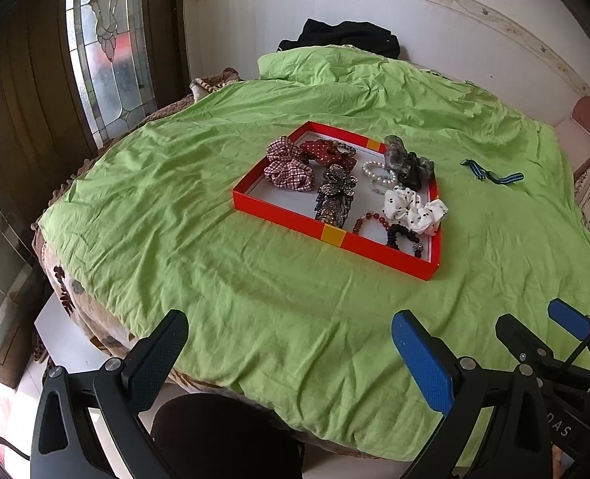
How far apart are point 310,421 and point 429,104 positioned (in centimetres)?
73.8

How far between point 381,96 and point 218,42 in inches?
34.18

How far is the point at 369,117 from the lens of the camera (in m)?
0.570

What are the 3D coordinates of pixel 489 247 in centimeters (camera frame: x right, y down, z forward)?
(32.0, 1.3, 30.3)

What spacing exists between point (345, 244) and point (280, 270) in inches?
3.16

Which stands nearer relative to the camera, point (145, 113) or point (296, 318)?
point (296, 318)

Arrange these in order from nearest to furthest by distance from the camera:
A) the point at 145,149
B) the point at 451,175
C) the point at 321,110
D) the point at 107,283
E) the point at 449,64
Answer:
the point at 107,283 → the point at 145,149 → the point at 451,175 → the point at 321,110 → the point at 449,64

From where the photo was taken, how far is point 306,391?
6.79 inches

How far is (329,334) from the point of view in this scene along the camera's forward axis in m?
0.191

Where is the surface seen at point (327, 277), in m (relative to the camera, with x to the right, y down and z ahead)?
(0.034, 0.040, 0.249)

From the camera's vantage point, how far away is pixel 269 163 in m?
0.358

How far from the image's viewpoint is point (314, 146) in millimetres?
341

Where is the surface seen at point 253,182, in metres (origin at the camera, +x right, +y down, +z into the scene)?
(-0.059, -0.081, 0.335)

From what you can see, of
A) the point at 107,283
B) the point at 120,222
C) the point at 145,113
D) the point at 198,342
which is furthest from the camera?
the point at 145,113

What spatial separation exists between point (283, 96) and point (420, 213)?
46.8 centimetres

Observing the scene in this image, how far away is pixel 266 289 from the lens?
231 millimetres

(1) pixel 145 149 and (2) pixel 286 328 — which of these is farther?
(1) pixel 145 149

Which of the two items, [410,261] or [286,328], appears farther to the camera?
[410,261]

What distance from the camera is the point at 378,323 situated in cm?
20.9

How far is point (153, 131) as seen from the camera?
42.5cm

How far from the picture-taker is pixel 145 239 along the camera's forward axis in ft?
0.835

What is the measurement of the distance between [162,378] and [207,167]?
349 millimetres

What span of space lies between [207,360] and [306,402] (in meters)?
0.095
